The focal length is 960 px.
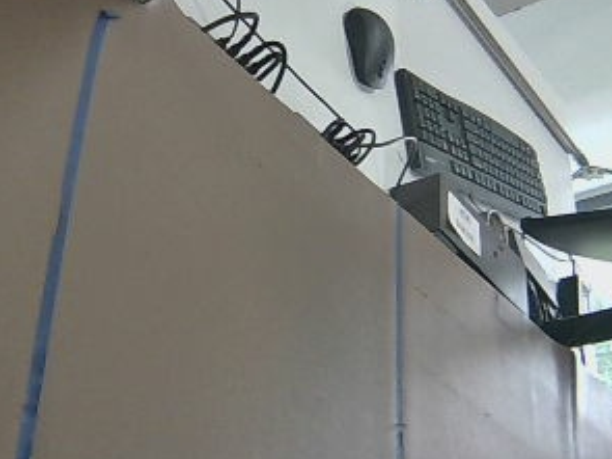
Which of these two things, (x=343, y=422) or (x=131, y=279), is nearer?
(x=131, y=279)

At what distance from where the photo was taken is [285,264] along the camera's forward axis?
0.763 m

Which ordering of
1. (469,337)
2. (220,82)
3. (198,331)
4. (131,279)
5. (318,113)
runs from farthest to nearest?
1. (318,113)
2. (469,337)
3. (220,82)
4. (198,331)
5. (131,279)

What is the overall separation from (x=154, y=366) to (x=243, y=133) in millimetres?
231

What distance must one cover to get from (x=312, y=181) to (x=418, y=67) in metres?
0.598

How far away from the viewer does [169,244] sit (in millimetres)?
647

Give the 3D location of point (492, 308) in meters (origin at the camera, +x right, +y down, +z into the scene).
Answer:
(0.202, 0.086, 1.092)

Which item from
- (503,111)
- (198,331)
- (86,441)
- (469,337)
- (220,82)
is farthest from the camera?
(503,111)

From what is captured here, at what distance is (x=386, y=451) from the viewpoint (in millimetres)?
819

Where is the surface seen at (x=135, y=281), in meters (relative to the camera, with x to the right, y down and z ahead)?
(-0.108, 0.033, 0.609)

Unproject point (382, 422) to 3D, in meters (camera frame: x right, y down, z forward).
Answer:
(0.063, 0.162, 0.825)

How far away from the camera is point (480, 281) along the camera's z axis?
108.5 centimetres

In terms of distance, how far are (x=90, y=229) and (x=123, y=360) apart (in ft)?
0.272

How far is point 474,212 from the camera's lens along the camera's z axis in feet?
4.053

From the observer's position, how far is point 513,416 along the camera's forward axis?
1060 millimetres

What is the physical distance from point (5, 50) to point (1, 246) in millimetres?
124

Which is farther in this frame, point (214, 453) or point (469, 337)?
point (469, 337)

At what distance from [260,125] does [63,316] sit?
29.2 cm

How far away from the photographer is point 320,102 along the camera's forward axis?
1.103m

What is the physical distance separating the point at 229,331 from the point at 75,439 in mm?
170

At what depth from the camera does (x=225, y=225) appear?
0.709 m

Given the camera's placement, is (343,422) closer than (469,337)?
Yes

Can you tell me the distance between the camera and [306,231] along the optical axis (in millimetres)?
804
